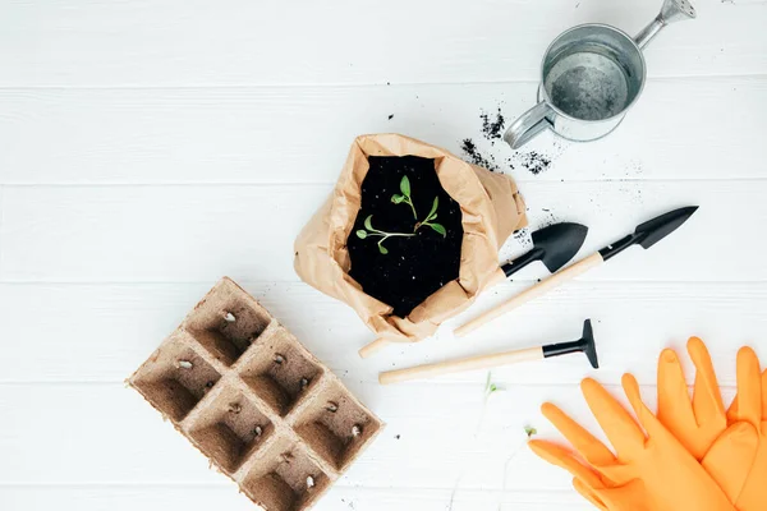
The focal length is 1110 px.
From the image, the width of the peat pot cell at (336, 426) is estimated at 5cm.
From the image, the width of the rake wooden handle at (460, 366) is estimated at 1cm.
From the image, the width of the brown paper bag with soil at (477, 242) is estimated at 17cm.
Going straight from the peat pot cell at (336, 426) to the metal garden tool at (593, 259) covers 24cm.
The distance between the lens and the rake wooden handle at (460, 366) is 86cm.
